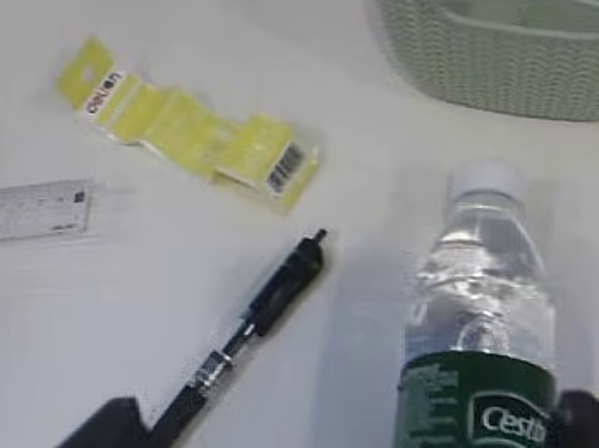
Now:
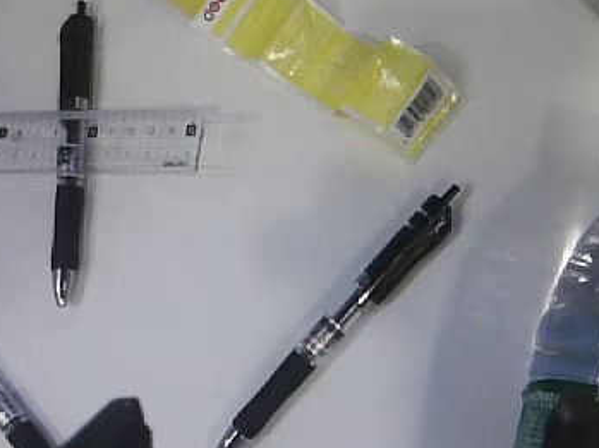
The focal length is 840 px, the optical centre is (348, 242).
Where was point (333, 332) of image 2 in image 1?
[223, 363]
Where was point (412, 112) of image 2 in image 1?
[280, 171]
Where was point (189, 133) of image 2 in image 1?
[78, 199]
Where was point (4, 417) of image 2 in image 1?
out of view
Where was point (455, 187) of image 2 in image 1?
[323, 231]
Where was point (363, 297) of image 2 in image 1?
[248, 330]
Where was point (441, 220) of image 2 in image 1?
[314, 259]
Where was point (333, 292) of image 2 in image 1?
[219, 332]
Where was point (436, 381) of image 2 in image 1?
[320, 399]
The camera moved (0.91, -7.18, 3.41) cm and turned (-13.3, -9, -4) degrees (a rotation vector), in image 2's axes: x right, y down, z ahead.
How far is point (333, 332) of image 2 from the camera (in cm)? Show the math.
In image 1: (223, 363)
Lens distortion: small
With the camera's turn undone = (223, 363) rotated by (13.3, 9, 4) degrees = (355, 162)
Disparity in y = 162 − 332 = -170 px
Pixels from centre = 162 − 242 = -80 px
Depth = (focal length × move down − pixels from centre × move ahead) ÷ disparity = (840 × (-7.18) − (-80) × 3.41) ÷ (-170) = (-6031.2 − (-272.8)) ÷ (-170) = -5758.4 ÷ (-170) = 33.9 cm
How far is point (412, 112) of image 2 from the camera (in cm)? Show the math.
In image 1: (280, 171)
Lens distortion: small
With the camera's turn undone = (280, 171) rotated by (13.3, 9, 4) degrees = (425, -33)
Disparity in y = -33 − 112 = -145 px
Pixels from centre = -33 − 242 = -275 px
Depth = (focal length × move down − pixels from centre × move ahead) ÷ disparity = (840 × (-7.18) − (-275) × 3.41) ÷ (-145) = (-6031.2 − (-937.75)) ÷ (-145) = -5093.45 ÷ (-145) = 35.1 cm
